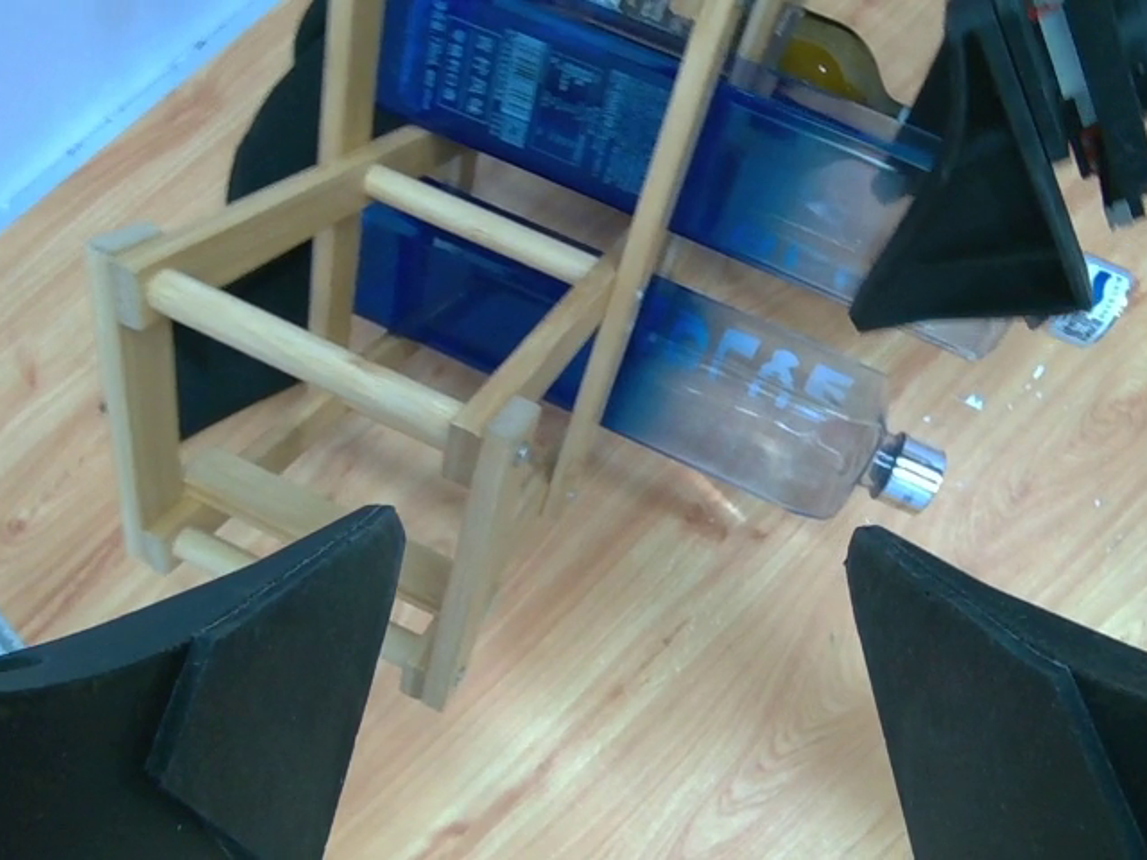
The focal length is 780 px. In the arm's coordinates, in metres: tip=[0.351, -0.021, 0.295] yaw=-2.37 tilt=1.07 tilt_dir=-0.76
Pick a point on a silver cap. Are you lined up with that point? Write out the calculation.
Silver cap: at (914, 464)
Where the gripper would land if it went straight down: (656, 574)
Offset right in the picture ≈ 0.117 m
Offset up in the picture ≈ 0.048 m
Picture right, in the arm's axes = (cos(yaw), sin(yaw)) = (cos(-2.37), sin(-2.37)) = (-0.717, -0.697)
Picture up, in the arm's axes = (-sin(yaw), cos(yaw)) = (0.697, -0.717)
Move = offset right * picture right + offset up * picture up = 0.117 * (-0.717, -0.697) + 0.048 * (0.697, -0.717) = (-0.050, -0.116) m
Goal = tip + move = (0.351, -0.021) + (-0.050, -0.116) = (0.301, -0.137) m
Distance to move = sqrt((-0.050)^2 + (-0.116)^2) = 0.126 m
Lined up (within 0.02 m)? 0.126 >= 0.02, so no
